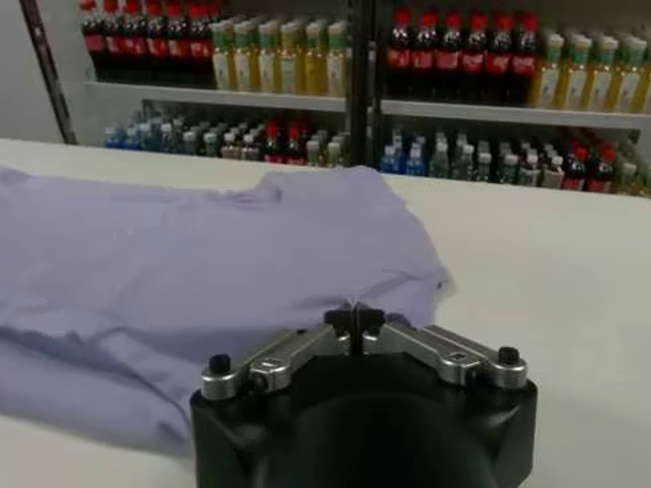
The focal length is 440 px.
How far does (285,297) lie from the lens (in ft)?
1.209

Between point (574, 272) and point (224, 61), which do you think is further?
point (224, 61)

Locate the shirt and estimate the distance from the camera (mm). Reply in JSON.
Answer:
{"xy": [162, 259], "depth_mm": 425}

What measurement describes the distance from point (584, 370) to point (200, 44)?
1.428 m

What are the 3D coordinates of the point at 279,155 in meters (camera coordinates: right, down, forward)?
(-0.151, -0.294, 1.492)

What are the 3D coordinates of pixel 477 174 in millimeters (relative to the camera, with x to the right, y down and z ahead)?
(485, -221, 1358)

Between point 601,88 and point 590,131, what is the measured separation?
0.262 metres

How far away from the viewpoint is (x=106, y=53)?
1.482 m

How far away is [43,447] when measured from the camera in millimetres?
258

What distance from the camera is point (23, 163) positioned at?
2.134ft

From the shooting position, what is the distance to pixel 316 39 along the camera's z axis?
1.325m

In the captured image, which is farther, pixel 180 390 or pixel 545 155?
pixel 545 155

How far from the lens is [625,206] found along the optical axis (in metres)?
0.507

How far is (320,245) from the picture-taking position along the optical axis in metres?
0.438

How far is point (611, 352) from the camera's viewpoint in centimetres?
30.0

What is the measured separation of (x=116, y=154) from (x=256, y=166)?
21.7cm

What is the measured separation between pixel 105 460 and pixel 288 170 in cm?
43.0
